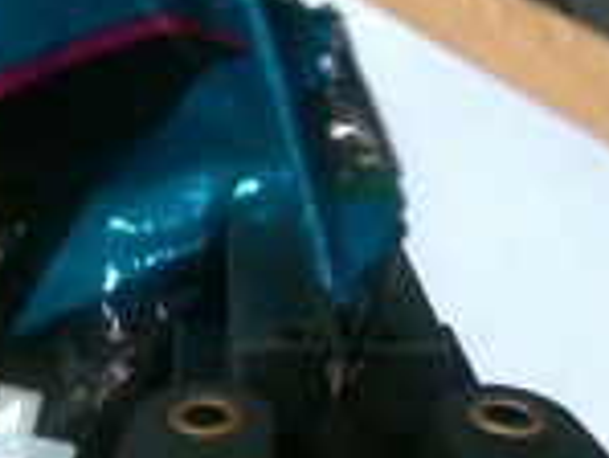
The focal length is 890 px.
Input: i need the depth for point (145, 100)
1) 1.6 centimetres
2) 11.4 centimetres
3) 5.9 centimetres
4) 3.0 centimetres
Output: 2
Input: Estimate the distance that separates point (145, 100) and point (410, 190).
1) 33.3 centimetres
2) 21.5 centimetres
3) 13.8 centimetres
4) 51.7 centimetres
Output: 2
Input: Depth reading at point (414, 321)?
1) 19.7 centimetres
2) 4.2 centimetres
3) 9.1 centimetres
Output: 3
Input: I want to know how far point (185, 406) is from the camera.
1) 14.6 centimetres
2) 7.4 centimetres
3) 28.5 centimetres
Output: 2
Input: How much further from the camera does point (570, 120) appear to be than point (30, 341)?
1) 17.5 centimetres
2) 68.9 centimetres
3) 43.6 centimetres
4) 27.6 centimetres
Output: 4
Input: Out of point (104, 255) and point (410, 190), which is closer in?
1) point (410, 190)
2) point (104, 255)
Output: 2
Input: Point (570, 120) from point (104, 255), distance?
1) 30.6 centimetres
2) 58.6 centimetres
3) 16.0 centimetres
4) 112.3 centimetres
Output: 1
